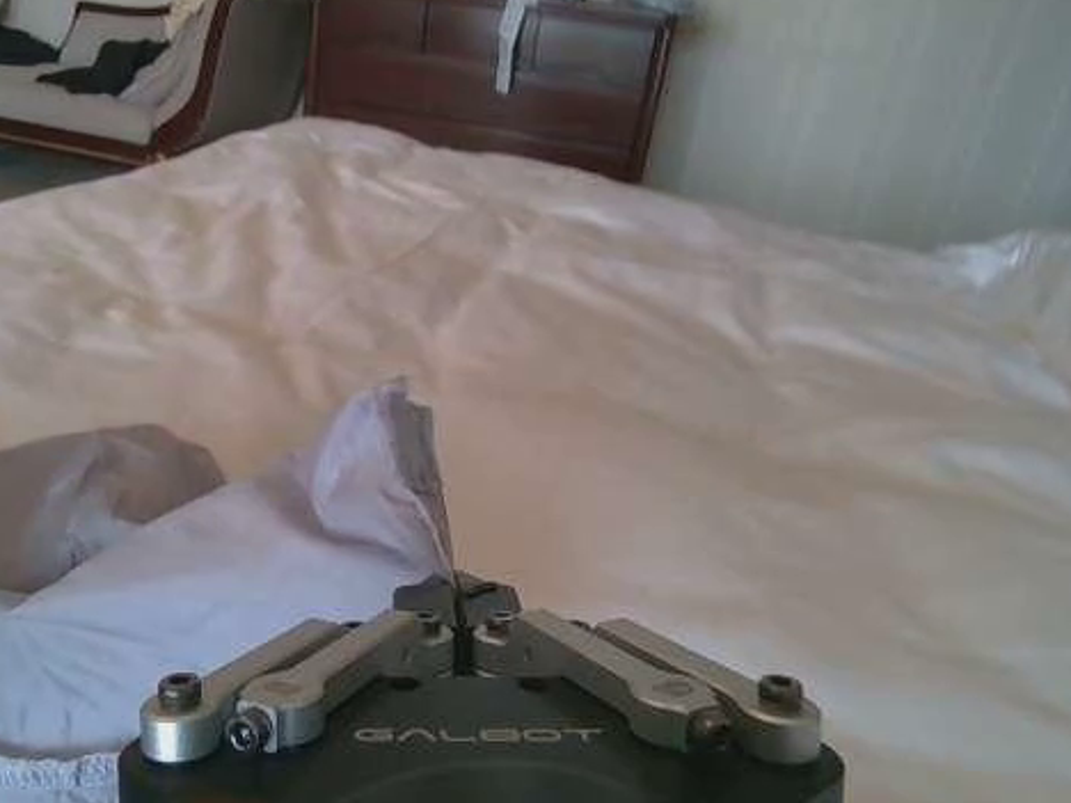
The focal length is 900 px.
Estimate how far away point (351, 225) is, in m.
0.993
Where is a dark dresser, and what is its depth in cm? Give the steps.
Pixel: (406, 49)
Endpoints: (314, 37), (656, 100)
Apparent size = √((656 − 314)² + (100 − 37)²) = 348 px
Real size ≈ 113.2 cm
Depth = focal length × real size ÷ apparent size = 900 × 113.2 ÷ 348 = 292.8 cm
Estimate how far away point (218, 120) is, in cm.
300.8
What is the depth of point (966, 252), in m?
1.335
